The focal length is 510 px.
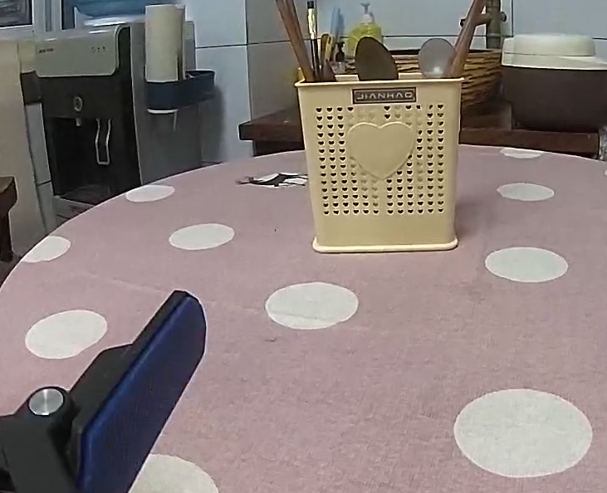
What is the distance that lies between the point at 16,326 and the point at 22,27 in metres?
1.070

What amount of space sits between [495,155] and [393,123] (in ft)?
1.281

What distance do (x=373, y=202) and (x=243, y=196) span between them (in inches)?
9.78

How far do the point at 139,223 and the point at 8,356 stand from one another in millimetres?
274

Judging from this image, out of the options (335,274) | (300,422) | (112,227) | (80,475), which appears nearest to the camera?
(80,475)

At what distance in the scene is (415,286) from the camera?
394mm

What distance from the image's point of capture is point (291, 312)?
0.379m

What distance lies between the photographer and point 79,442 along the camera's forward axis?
0.071 m

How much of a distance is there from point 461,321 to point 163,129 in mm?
927

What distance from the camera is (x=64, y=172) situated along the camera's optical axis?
120.1cm

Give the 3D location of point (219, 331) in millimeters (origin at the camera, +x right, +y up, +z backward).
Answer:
(-61, -62, -362)

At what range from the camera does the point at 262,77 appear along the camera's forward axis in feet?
4.041

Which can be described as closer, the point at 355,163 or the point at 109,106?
the point at 355,163

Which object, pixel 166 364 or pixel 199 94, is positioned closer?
pixel 166 364

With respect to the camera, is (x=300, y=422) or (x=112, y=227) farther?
(x=112, y=227)

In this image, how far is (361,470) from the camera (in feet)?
0.758

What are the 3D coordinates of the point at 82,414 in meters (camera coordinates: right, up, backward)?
(-0.037, -0.029, -0.076)

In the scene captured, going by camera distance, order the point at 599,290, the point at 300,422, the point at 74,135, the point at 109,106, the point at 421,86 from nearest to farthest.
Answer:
the point at 300,422
the point at 599,290
the point at 421,86
the point at 109,106
the point at 74,135

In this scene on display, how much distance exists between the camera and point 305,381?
11.89 inches

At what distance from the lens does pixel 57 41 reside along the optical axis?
1035 mm

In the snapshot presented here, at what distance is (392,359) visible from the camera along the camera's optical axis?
0.312 m

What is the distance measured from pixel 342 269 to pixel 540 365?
0.644ft

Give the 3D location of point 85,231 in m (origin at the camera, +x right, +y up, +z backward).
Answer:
(-0.254, 0.007, -0.558)
